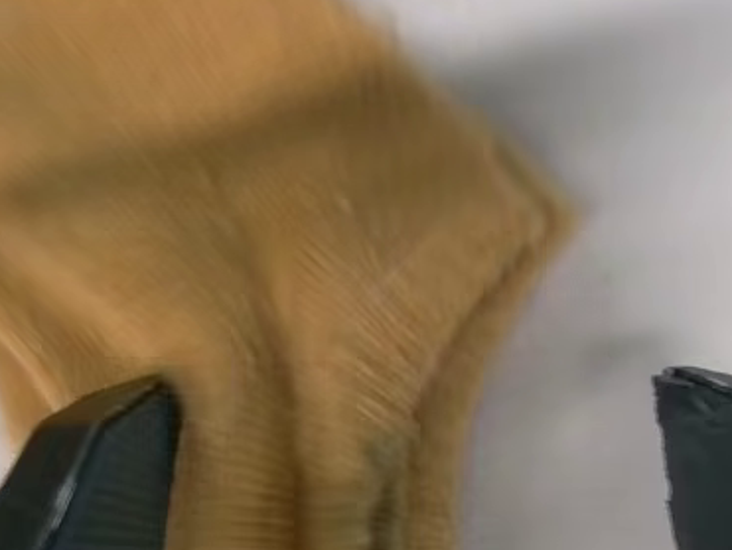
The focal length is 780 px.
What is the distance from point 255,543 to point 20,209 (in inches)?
2.15

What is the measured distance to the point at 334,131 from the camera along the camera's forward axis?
111 mm

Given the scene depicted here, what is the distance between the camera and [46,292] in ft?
0.33

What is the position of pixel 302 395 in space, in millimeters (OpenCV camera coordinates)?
(-8, 16, 99)

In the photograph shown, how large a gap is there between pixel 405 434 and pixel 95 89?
0.214 ft

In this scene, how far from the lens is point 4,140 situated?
0.11 meters

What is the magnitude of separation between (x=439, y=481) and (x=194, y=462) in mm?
31

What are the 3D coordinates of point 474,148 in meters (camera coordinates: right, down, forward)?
(0.015, -0.018, 0.112)

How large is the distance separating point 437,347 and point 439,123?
3.4 cm

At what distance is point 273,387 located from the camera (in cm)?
9.7

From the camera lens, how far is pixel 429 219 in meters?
0.11

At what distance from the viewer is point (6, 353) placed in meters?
0.11

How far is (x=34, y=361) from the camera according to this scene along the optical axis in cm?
10.2

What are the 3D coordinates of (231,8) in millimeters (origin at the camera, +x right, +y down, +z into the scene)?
(-20, -40, 118)

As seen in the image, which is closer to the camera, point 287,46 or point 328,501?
point 328,501

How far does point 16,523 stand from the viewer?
0.06m

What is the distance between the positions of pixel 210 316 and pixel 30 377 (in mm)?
29

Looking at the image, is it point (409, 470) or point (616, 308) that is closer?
point (409, 470)

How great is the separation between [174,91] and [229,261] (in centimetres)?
2.8

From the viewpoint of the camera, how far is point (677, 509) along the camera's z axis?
9.2 centimetres
